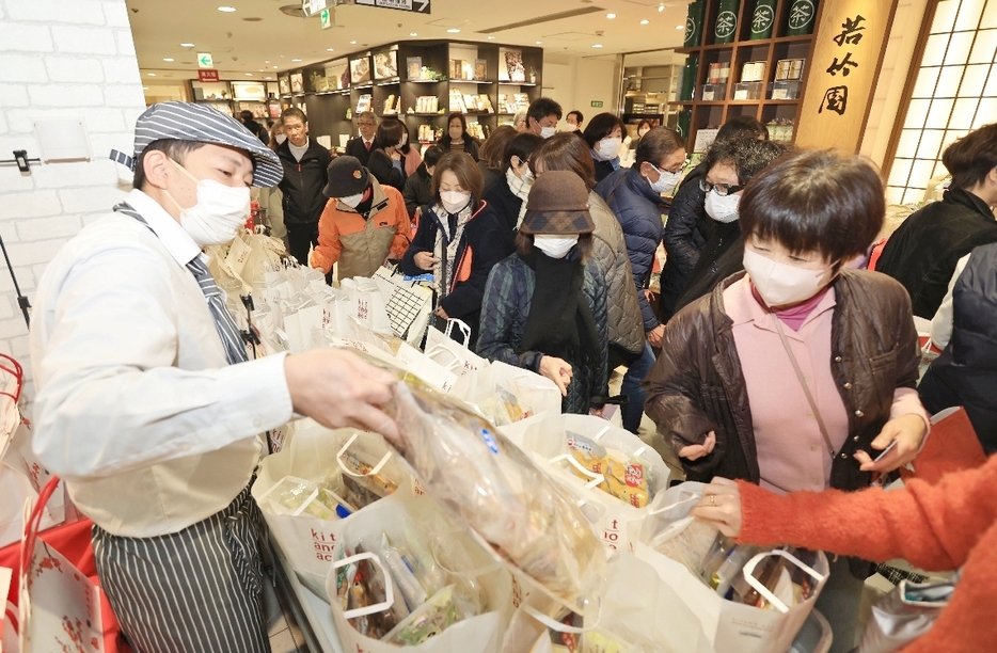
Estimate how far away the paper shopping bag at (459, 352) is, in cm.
177.7
